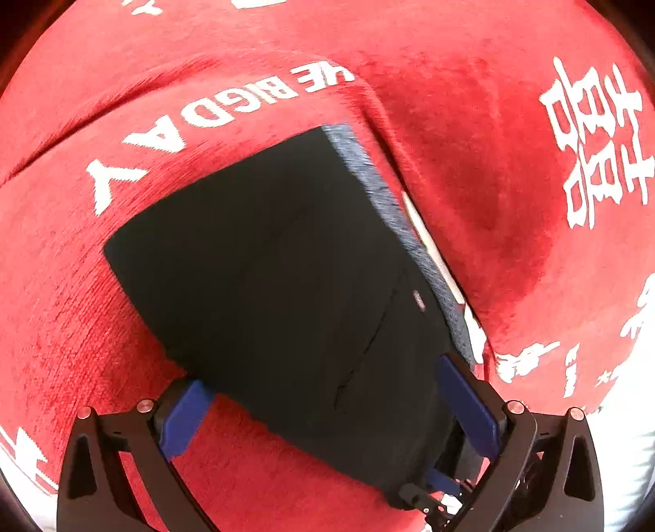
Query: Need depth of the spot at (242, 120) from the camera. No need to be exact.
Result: 15 cm, roughly.
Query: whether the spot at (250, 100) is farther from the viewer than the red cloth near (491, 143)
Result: No.
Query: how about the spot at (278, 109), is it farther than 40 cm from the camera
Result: No.
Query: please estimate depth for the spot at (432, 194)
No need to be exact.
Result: Maybe 30 cm.
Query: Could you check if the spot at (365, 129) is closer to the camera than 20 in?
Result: Yes.
